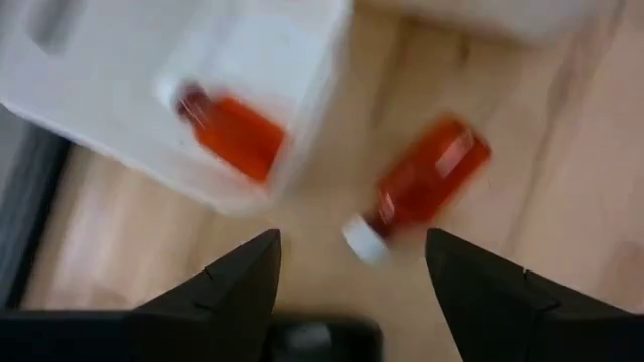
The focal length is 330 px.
### To centre the red bottle located at 441,160 in the photo, should the red bottle located at 441,160 be slid right or left, as seen from the camera?
left

### Suppose you stand behind the camera facing the same way. Which shoulder, right or left, is the red bottle located at 441,160 farther from?
left

